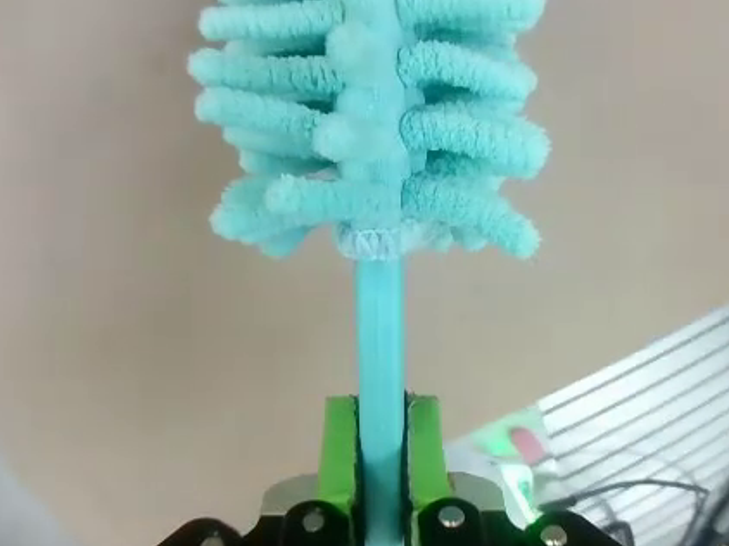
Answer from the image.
**Seen from the camera, which is farther off, point (595, 543) or point (284, 282)?**
point (284, 282)

**Seen from the camera, which is farther off, point (116, 272) or point (301, 450)?**
point (301, 450)

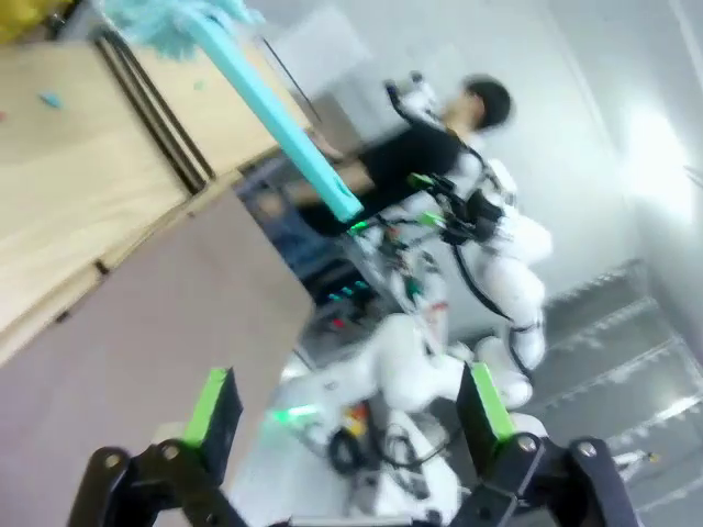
**Seen from the camera, which is farther off, point (24, 289) or point (188, 153)?**
point (188, 153)

**Seen from the camera, which is farther off, point (256, 455) or point (364, 100)?**
point (364, 100)

